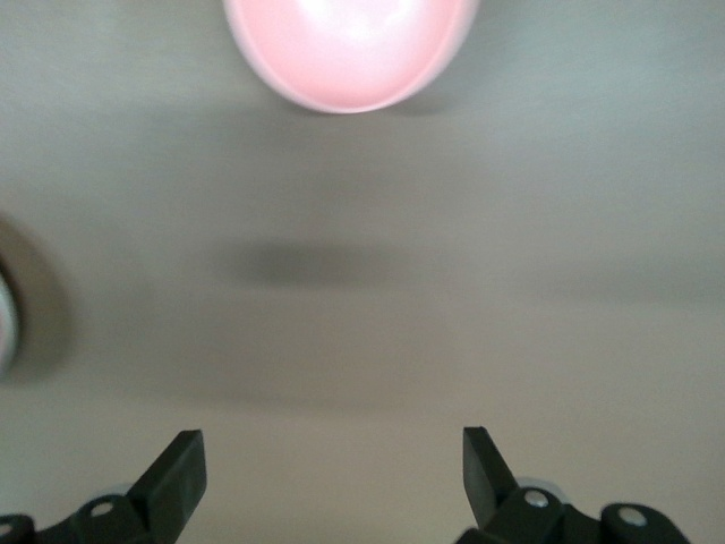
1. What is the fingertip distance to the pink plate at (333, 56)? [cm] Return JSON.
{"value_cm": 24.3}
